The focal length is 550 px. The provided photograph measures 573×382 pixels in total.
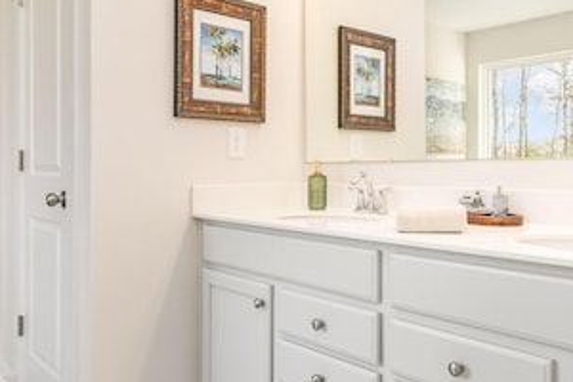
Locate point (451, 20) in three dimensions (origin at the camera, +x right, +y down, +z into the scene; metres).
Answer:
(0.59, -0.61, 1.89)

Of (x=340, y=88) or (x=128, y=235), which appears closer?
(x=128, y=235)

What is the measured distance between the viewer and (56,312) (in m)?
2.17

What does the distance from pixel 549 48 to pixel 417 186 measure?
66 centimetres

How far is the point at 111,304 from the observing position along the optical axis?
190 centimetres

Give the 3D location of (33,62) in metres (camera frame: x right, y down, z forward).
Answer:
(-1.08, -0.56, 2.35)

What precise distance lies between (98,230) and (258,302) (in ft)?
1.93

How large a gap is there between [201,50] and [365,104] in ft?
2.28

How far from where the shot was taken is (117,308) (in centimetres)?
192

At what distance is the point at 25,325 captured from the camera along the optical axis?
2485 millimetres

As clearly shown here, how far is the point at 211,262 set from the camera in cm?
206

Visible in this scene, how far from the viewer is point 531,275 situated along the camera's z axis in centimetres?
112

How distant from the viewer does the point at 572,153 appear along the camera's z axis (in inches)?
64.2

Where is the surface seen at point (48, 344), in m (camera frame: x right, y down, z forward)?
(-0.94, 0.60, 2.25)

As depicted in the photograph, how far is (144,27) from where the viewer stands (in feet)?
6.29

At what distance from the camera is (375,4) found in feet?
7.14

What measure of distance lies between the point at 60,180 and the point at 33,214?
39cm

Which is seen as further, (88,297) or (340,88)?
(340,88)

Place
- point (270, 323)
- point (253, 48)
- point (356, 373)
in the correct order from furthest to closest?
point (253, 48), point (270, 323), point (356, 373)

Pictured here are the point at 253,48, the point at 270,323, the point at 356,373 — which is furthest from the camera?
the point at 253,48

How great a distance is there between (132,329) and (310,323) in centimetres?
69

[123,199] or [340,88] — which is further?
[340,88]

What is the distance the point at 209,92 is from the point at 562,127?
48.5 inches
